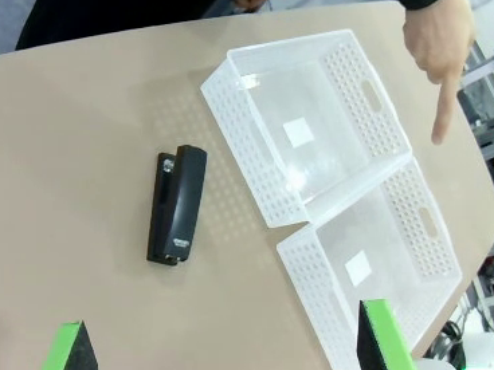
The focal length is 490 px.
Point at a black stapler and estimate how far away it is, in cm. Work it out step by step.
Position in the image: (180, 174)
Edges: (170, 265), (183, 146)
Size in pixels = √((183 − 170)² + (265 − 146)²) = 120 px
Real size ≈ 11.7 cm
Depth = focal length × real size ÷ size in pixels = 490 × 11.7 ÷ 120 = 47.8 cm
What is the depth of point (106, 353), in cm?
42.6
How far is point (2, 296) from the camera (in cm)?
39.2
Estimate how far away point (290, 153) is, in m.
0.63
